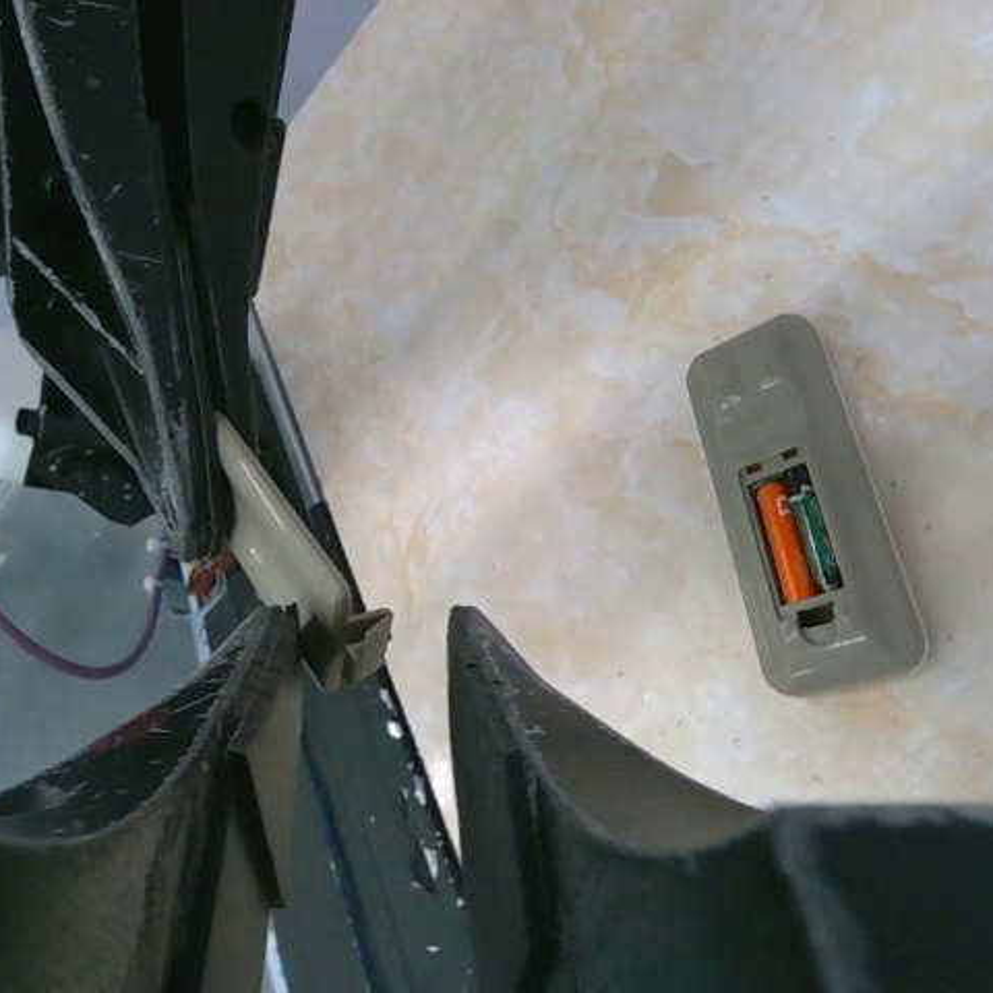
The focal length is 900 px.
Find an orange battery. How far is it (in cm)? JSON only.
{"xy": [797, 588], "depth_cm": 29.0}
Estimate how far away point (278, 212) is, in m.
0.63
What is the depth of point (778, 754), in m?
0.30
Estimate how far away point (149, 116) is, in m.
0.16
